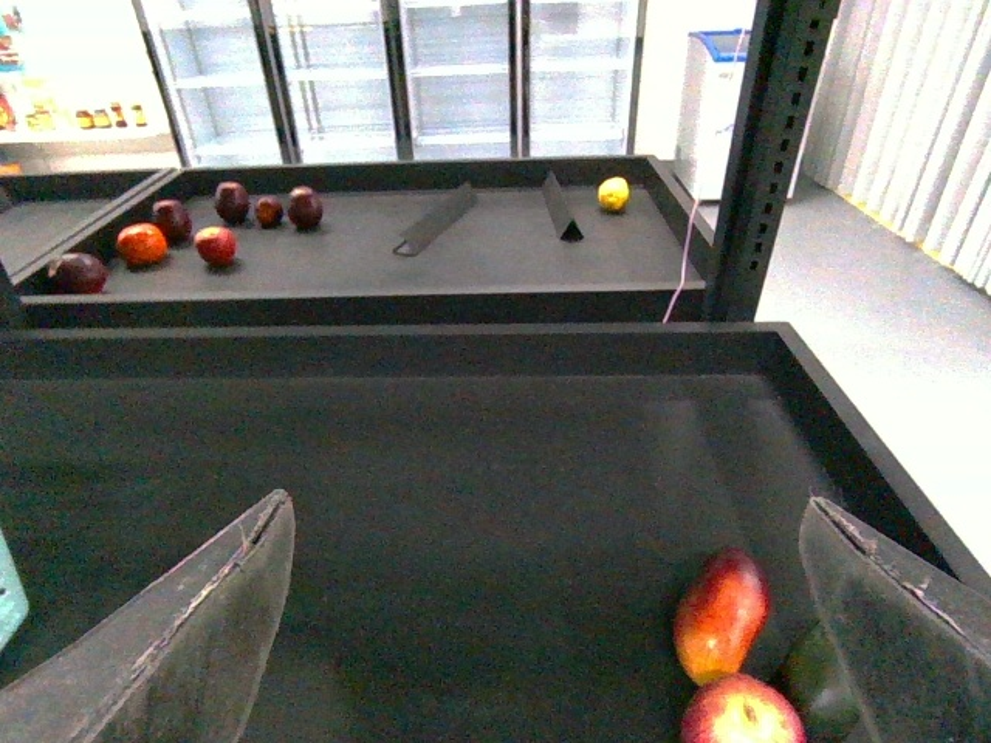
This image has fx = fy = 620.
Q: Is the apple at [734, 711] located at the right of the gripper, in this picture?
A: yes
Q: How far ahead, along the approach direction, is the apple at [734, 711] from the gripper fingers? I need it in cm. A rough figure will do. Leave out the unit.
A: 16
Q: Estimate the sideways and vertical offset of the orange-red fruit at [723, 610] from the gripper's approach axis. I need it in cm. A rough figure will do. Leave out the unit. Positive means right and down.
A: 17, 32
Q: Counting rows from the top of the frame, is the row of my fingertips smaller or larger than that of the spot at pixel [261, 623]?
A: smaller
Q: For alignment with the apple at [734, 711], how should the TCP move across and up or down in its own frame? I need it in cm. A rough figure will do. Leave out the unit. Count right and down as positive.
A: 15, 32
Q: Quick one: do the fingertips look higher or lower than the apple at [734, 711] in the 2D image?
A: higher
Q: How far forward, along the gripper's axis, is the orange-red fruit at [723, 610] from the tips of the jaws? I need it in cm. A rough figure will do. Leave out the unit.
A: 25
